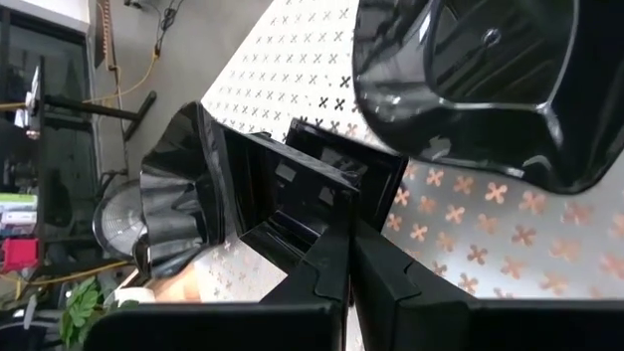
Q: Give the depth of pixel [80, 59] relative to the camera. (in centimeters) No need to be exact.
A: The camera is 426 centimeters from pixel [80, 59].
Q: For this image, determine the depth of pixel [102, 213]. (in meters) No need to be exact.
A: Maybe 1.85 meters.
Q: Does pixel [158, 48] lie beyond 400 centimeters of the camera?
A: No
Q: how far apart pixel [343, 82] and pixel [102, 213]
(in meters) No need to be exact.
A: roughly 2.10 meters
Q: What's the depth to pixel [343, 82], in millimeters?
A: Pixel [343, 82] sits about 160 millimeters away.
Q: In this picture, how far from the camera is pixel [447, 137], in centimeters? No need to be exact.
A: About 10 centimeters from the camera.
